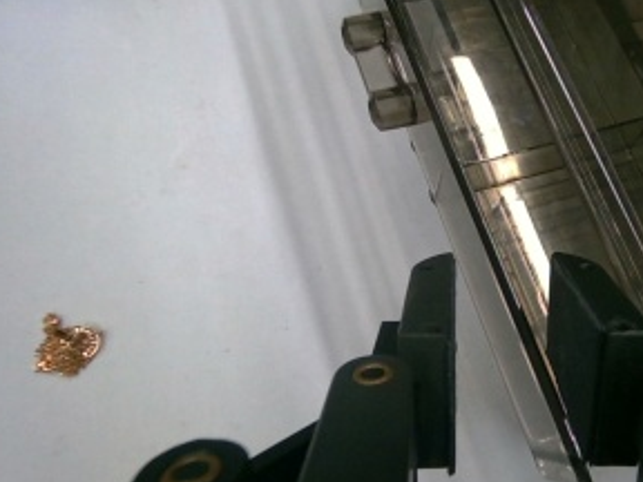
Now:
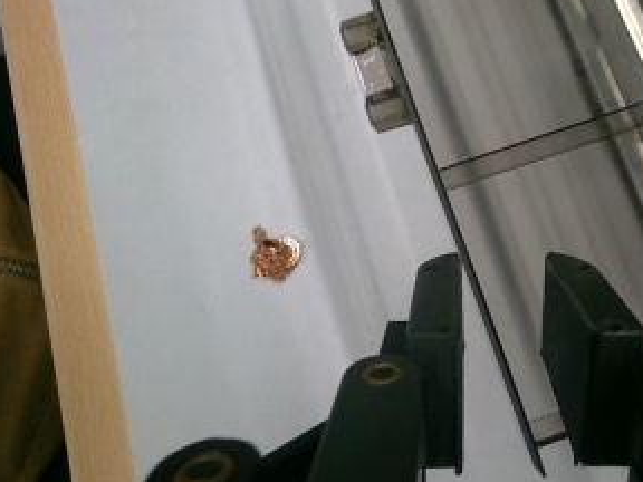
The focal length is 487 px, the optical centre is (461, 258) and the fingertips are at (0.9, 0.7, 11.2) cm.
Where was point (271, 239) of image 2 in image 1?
[65, 329]
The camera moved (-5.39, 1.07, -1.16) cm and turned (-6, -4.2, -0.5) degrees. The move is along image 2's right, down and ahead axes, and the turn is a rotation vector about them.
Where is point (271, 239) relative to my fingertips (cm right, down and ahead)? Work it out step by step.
Same point in image 1: (65, 329)
Lens distortion: small
Without the rotation = (65, 329) rotated by (6, 4.2, 0.5) degrees = (124, 272)
Shift in x = 124 - 271 = -147 px
Pixels from centre = 124 - 461 = -337 px
Depth = (focal length · move right - pixels from centre · move ahead) / shift = (487 · (-5.39) - (-337) · (-1.16)) / (-147) = (-2624.93 - 390.92) / (-147) = -3015.85 / (-147) = 20.5 cm
Right of the camera = (x - centre x) · depth / focal length = (271 - 461) · 20.5 / 487 = -8.0 cm
Down from the camera = (y - centre y) · depth / focal length = (239 - 258) · 20.5 / 487 = -0.8 cm
Offset = (right, down, depth) - fingertips = (-8.0, -0.8, 20.5) - (0.9, 0.7, 11.2) = (-8.9, -1.5, 9.3) cm
Between the fingers? no
